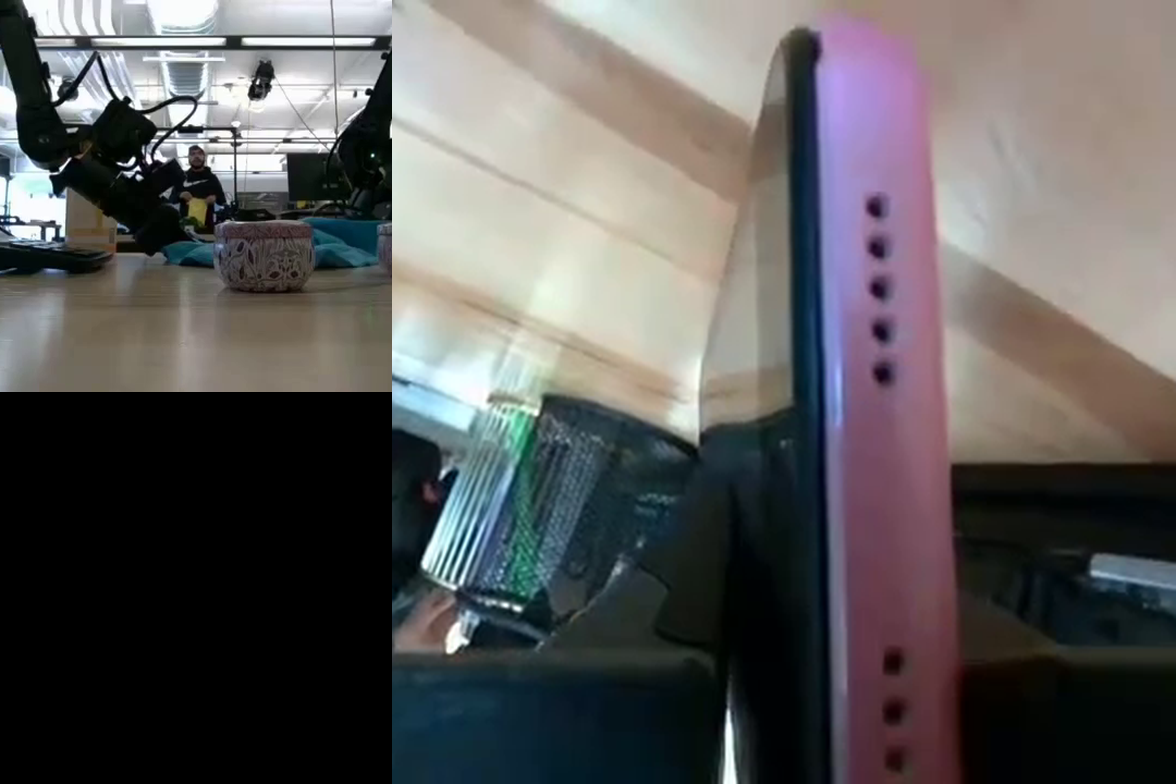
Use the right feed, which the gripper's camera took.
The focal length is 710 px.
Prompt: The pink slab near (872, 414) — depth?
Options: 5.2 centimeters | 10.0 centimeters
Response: 5.2 centimeters

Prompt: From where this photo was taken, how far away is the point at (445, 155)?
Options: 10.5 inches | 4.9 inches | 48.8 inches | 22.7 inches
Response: 4.9 inches

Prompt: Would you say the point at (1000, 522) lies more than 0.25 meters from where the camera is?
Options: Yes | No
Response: No

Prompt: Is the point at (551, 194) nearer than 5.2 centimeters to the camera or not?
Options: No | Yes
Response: No

